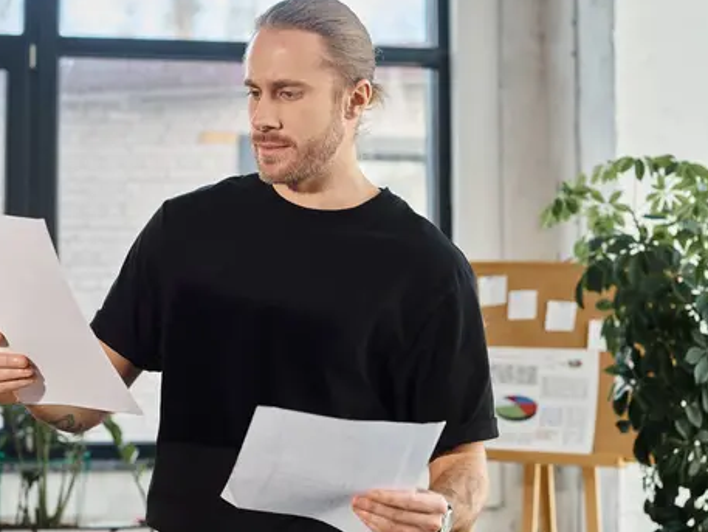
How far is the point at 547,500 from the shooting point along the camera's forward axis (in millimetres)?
8391

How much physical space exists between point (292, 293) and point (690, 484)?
3.44 m

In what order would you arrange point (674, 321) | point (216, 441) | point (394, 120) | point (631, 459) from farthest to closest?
point (394, 120), point (631, 459), point (674, 321), point (216, 441)

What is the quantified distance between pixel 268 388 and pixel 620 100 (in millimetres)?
5256

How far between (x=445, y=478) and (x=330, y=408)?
0.68ft

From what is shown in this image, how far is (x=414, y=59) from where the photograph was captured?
9538 millimetres

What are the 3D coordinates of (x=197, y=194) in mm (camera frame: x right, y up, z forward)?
(-202, 92, 3560)

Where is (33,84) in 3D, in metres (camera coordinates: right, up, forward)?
(-1.06, 0.60, 9.09)

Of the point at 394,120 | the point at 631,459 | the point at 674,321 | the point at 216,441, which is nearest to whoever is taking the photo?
the point at 216,441

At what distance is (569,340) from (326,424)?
5237mm

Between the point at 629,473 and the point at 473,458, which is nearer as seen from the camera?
the point at 473,458

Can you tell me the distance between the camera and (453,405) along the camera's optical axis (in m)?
3.45

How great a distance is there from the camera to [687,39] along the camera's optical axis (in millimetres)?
8479

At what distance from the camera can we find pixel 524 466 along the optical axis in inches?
328

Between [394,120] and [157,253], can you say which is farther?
[394,120]

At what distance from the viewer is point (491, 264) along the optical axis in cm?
817

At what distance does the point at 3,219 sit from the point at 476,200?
6.27 metres

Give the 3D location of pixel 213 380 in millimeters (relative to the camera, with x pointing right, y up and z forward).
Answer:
(-170, -139, 3329)

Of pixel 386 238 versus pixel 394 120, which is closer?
pixel 386 238

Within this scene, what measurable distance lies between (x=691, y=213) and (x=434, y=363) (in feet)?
11.2

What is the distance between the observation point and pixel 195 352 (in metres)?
3.35

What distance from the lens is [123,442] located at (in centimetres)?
861

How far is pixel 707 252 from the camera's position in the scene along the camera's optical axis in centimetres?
659
